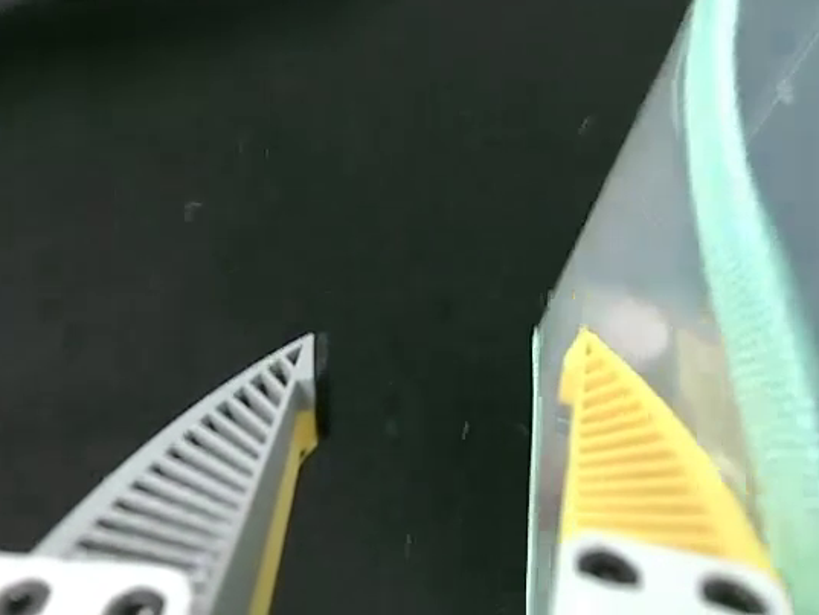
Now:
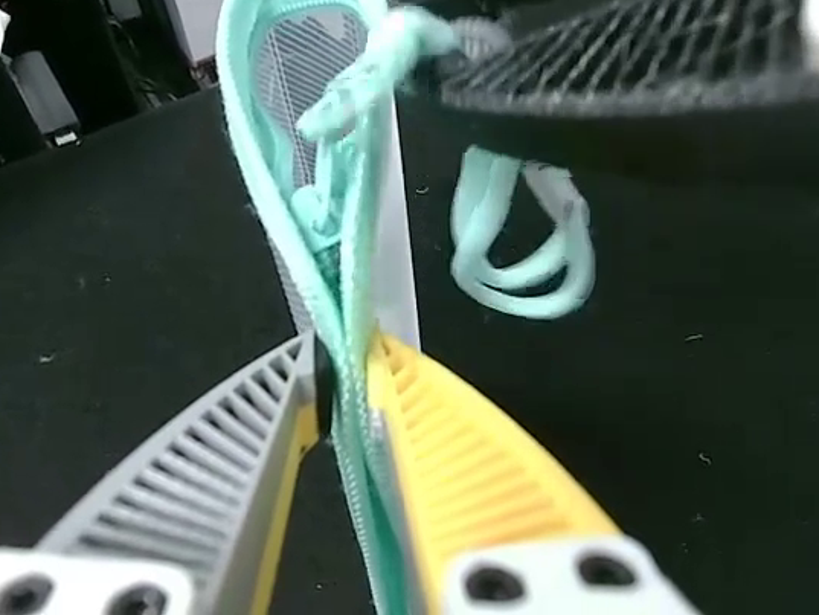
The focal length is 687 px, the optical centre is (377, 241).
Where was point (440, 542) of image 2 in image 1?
on the gripper
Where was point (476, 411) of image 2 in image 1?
on the gripper
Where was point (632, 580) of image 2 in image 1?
on the gripper
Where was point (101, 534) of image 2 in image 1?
on the gripper
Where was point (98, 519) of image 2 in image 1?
on the gripper
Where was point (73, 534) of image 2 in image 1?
on the gripper
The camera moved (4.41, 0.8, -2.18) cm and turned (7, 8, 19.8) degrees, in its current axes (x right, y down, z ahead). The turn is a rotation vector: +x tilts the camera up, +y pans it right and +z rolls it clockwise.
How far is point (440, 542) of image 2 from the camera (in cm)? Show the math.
In image 1: it moves with the camera, so can't triangulate
Depth ≈ 8.1 cm
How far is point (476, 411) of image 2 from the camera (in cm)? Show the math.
In image 1: it moves with the camera, so can't triangulate
Depth ≈ 10.4 cm
